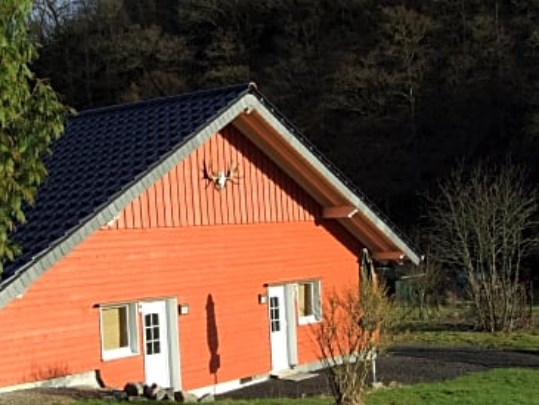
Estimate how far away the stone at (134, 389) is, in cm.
1395.3
